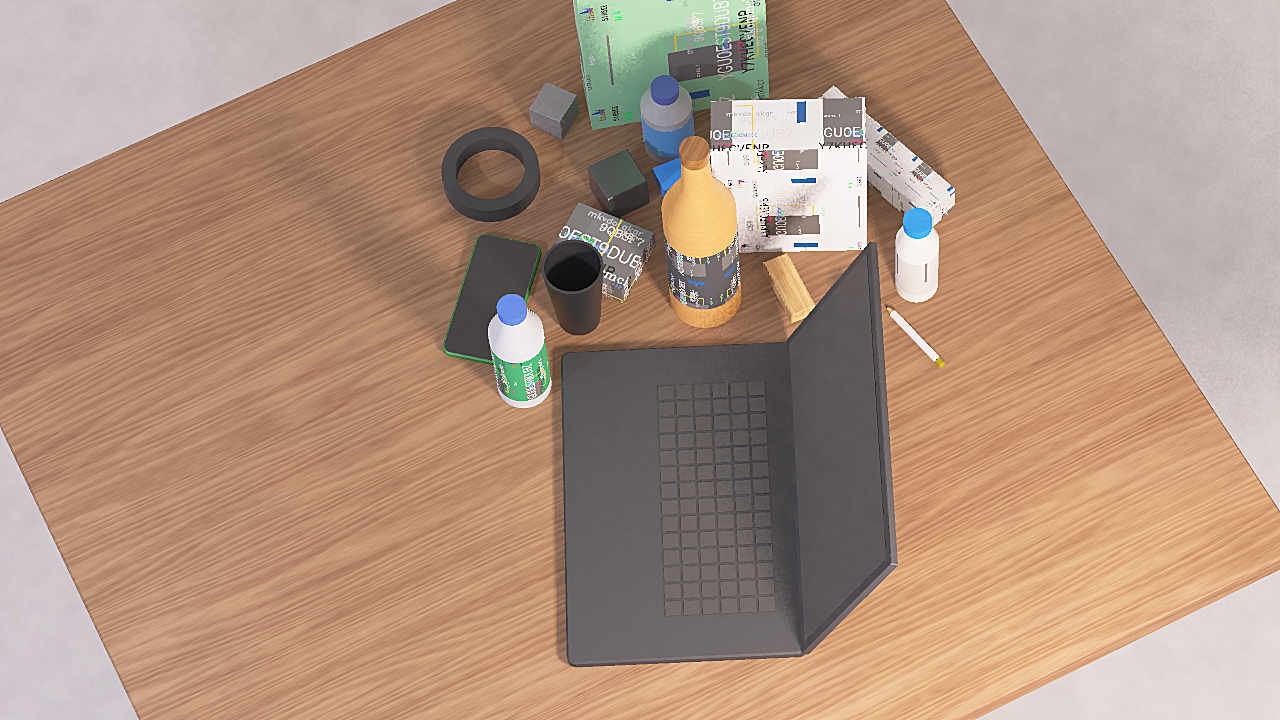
the block near (788, 287) → the bottle near (666, 118) length (feet) = 0.7
sensor-to-pixel (517, 356) distance (feet) = 12.9
distance camera to the laptop near (728, 489) (feet) = 13.0
more remote of the bottle near (666, 118) and pixel (81, 680) = pixel (81, 680)
d(pixel (81, 680), pixel (516, 243)) (feet) = 3.8
pixel (686, 586) distance from the laptop near (728, 489) (feet) = 0.4
